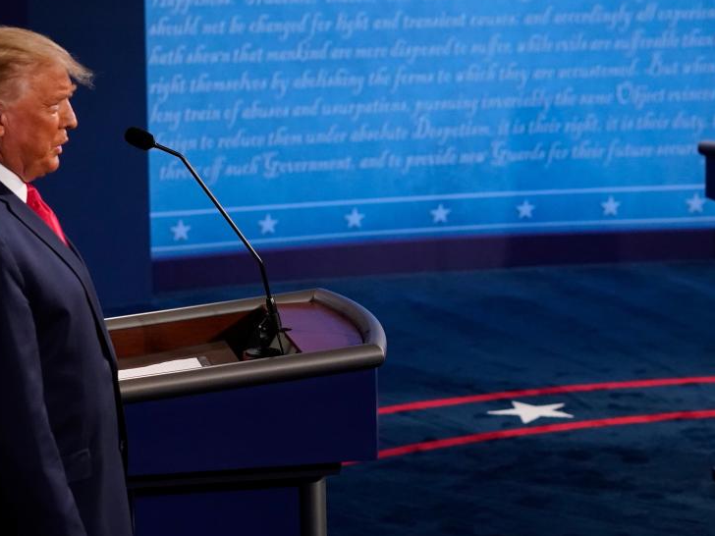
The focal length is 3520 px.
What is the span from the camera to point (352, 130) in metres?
18.6

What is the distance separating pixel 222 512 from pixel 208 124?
39.5 feet

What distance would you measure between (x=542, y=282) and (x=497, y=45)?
1.35 meters

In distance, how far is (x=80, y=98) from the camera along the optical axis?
1676cm

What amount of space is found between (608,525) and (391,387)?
3.77 meters

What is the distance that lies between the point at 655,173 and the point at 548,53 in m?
0.96

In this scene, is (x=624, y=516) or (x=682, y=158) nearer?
(x=624, y=516)

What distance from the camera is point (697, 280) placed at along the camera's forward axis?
1841 centimetres

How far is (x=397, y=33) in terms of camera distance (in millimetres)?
18568

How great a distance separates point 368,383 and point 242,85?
12.2 meters

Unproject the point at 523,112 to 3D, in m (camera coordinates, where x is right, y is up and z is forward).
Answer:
(0.90, 0.84, 19.02)

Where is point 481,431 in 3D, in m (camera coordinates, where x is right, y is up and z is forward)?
(0.45, -0.59, 12.68)

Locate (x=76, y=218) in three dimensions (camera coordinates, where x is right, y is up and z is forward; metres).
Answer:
(-1.35, 0.24, 16.90)

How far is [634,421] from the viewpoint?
42.3 ft

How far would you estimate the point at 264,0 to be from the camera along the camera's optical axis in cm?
1806

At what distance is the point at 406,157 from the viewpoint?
18784mm

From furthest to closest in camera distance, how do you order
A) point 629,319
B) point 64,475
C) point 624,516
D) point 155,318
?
1. point 629,319
2. point 624,516
3. point 155,318
4. point 64,475

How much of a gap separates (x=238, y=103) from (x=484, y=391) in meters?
4.51

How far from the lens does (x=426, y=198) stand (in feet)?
62.2

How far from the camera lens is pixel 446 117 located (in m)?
18.8

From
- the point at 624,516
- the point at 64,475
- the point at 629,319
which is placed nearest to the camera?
the point at 64,475

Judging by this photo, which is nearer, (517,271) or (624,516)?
(624,516)

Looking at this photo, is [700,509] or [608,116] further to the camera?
[608,116]
